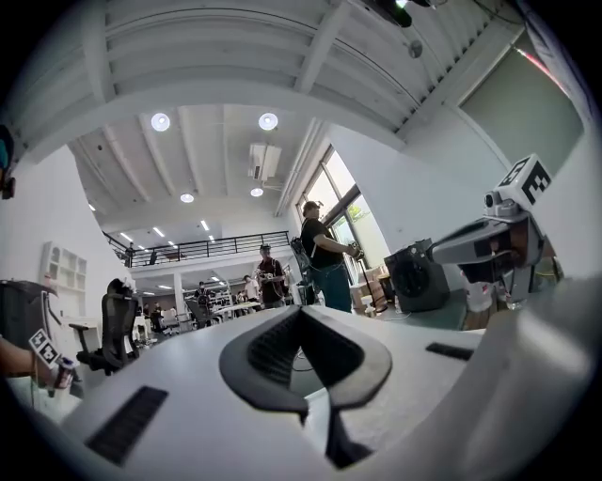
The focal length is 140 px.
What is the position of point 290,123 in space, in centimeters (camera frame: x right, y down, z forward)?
(-31.0, -388.6, 402.6)

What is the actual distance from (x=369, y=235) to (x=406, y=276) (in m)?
1.966

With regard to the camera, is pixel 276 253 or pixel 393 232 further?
pixel 276 253

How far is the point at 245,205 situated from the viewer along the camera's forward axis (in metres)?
6.998

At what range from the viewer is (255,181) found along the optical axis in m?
6.240

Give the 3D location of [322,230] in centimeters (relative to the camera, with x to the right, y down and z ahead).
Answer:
(24.4, -8.2, 150.8)

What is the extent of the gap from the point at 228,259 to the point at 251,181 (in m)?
3.680

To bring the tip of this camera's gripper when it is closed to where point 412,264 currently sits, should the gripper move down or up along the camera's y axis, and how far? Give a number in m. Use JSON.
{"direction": "down", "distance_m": 0.292}

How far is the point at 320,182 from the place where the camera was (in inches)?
197.78

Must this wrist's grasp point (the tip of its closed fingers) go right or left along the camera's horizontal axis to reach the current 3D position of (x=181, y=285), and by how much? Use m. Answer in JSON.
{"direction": "left", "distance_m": 4.725}

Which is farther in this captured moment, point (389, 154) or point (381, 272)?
point (381, 272)

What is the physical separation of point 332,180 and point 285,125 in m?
2.532

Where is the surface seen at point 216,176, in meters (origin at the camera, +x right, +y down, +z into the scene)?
(-3.630, -2.741, 5.451)

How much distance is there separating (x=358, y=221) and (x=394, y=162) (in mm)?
1834

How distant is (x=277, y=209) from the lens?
7090 millimetres

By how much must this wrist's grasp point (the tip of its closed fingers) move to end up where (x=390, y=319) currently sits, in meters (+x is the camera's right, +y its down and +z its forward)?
(1.271, 1.094, 1.516)

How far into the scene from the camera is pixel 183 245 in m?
5.426

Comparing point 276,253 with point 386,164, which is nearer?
point 386,164

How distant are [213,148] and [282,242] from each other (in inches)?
201.66

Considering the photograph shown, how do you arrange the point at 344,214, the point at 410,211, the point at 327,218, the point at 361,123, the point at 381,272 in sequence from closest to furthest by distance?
the point at 361,123
the point at 410,211
the point at 381,272
the point at 344,214
the point at 327,218

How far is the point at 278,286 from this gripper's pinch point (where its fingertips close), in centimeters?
201.6

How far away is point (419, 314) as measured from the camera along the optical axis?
1380 mm

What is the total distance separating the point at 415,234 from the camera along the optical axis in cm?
205.2

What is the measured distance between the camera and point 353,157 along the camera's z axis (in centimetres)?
300.7

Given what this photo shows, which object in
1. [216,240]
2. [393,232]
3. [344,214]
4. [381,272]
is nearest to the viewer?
[393,232]

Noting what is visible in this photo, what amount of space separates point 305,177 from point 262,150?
1821 mm

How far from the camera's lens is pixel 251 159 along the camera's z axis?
14.615 feet
